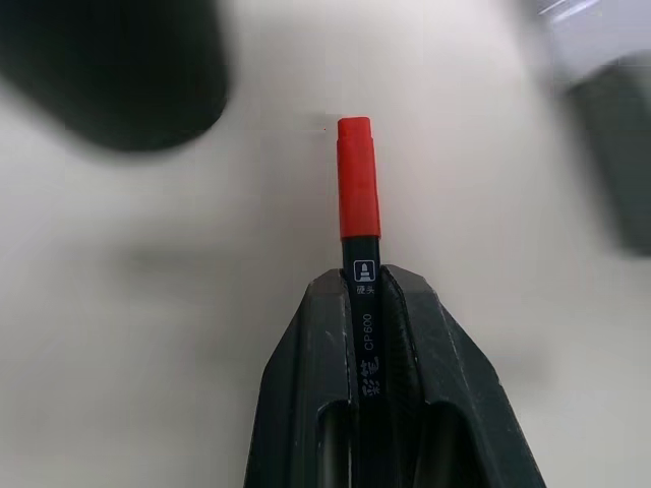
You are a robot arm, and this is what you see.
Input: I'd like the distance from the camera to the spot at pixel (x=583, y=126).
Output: 13.0 centimeters.
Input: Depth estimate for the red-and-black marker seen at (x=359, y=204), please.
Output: 9.7 centimeters.
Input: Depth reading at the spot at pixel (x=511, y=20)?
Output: 14.0 centimeters.
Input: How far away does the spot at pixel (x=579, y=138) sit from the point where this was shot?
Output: 12.9 centimeters.
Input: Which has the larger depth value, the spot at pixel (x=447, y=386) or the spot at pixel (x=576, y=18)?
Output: The spot at pixel (x=576, y=18).
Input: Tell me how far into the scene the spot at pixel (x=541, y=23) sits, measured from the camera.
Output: 14.0 centimeters.
